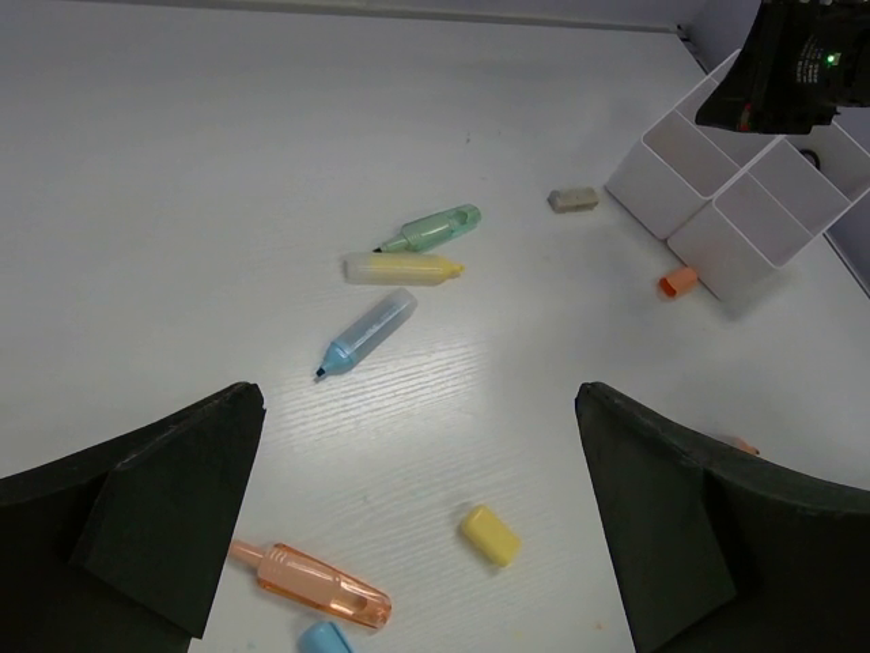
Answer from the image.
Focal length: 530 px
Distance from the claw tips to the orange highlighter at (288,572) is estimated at 226 mm.
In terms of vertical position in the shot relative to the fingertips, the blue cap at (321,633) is further down.
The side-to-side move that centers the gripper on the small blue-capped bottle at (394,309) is 29 mm left.
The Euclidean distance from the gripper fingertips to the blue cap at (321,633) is 242 mm.
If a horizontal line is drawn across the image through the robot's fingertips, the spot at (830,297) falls above it.
